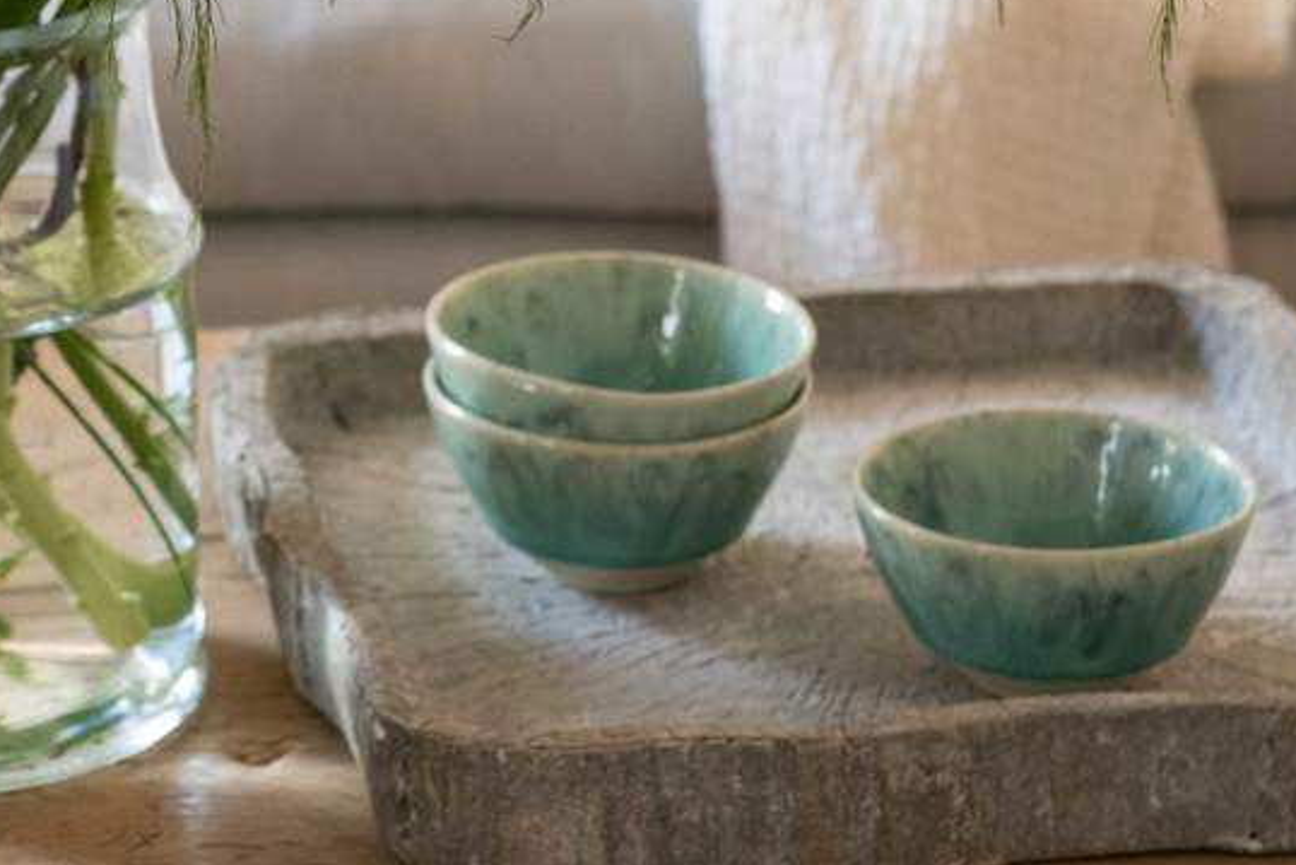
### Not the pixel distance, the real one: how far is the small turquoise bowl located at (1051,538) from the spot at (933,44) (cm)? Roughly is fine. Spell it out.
Seventy-nine centimetres.

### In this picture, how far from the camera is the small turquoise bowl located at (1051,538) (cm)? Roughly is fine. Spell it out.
One hundred eighty-two centimetres.

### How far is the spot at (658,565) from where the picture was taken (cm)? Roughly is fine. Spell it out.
One hundred eighty-four centimetres.

